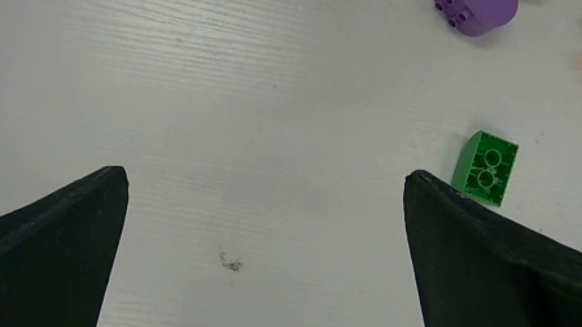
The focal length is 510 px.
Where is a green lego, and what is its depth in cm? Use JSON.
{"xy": [486, 168], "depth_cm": 36.2}
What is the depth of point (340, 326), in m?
0.357
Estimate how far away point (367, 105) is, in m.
0.374
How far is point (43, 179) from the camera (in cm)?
34.2
